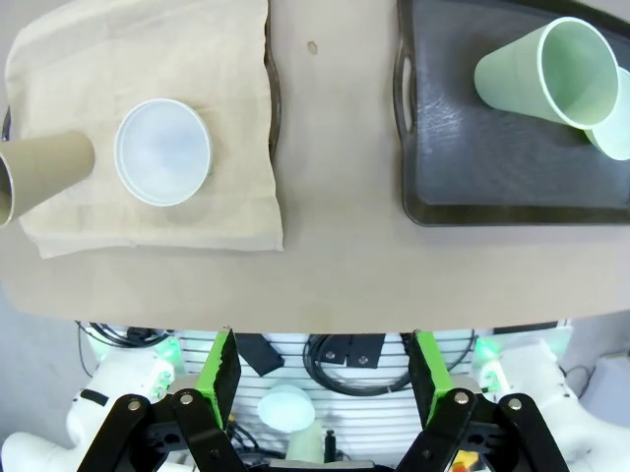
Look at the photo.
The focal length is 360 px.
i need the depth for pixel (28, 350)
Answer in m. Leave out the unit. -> 1.703
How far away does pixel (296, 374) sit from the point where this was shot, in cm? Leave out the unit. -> 68.0
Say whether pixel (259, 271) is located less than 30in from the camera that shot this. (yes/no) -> Yes.
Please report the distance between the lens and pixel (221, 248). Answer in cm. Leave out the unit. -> 43.5
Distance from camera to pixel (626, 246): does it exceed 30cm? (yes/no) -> Yes.
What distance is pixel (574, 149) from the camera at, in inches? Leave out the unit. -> 14.3
